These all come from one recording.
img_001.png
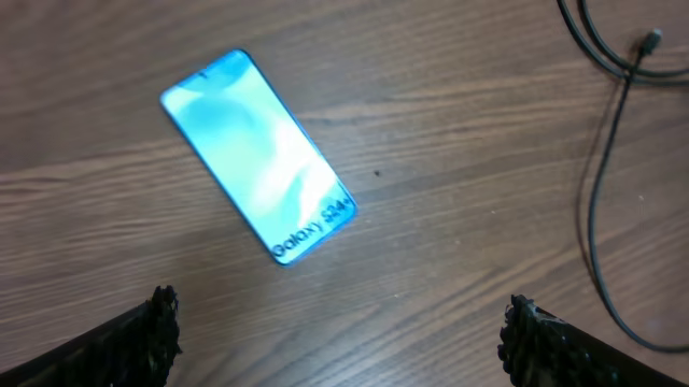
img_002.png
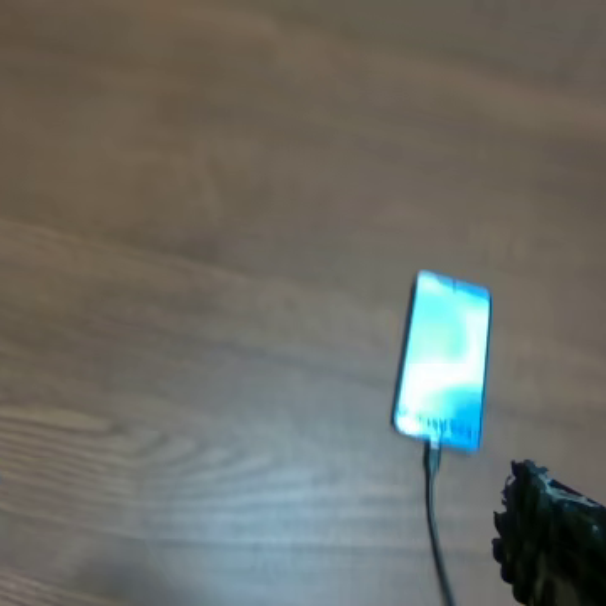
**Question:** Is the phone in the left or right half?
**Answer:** right

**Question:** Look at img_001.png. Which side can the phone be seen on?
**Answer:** left

